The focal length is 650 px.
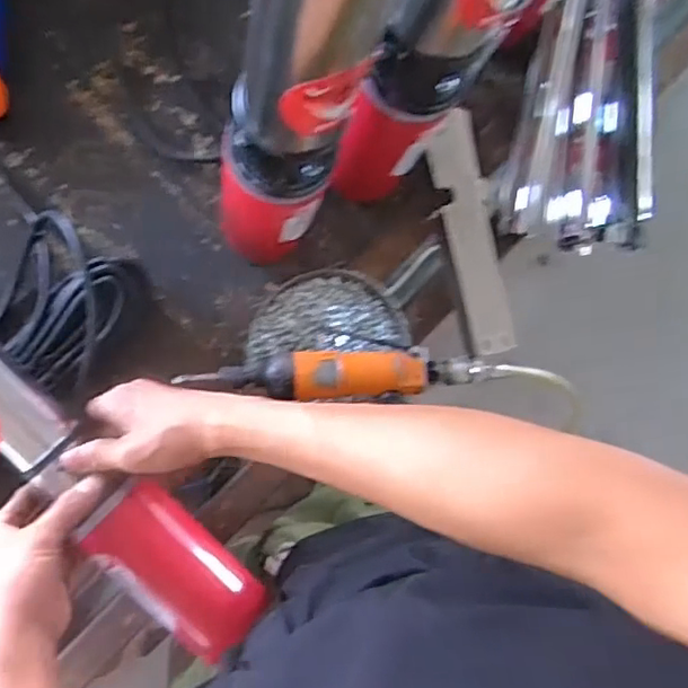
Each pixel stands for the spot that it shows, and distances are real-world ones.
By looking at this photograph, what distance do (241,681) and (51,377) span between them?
0.300 meters

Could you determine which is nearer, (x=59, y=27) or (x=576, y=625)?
(x=576, y=625)

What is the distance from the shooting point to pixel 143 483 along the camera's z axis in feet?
1.663

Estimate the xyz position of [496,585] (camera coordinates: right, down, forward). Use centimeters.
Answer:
(8.6, 14.0, 36.7)

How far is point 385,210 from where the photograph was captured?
0.659 metres

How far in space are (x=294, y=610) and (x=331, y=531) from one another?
5.30 inches

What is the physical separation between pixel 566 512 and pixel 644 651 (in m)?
0.073

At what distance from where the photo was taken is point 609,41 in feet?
2.231

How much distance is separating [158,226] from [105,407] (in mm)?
197

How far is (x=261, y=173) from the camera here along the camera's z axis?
0.443 meters

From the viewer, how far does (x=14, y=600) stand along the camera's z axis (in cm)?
40.1

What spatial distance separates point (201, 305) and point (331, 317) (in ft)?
0.393

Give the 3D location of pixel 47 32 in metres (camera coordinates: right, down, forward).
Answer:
(-0.272, -0.280, 0.606)

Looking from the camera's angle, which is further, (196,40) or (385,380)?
(196,40)

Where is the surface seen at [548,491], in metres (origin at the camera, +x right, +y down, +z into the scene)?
(0.103, 0.076, 0.334)

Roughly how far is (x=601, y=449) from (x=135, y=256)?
1.396 feet

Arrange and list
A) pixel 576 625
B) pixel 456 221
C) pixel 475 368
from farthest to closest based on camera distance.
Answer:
pixel 456 221 → pixel 475 368 → pixel 576 625

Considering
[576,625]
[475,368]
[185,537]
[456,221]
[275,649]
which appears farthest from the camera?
[456,221]

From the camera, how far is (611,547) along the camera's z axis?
307mm

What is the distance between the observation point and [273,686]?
363 millimetres

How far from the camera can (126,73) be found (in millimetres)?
611

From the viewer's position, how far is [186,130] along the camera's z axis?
0.619 meters

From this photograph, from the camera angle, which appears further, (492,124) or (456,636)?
(492,124)
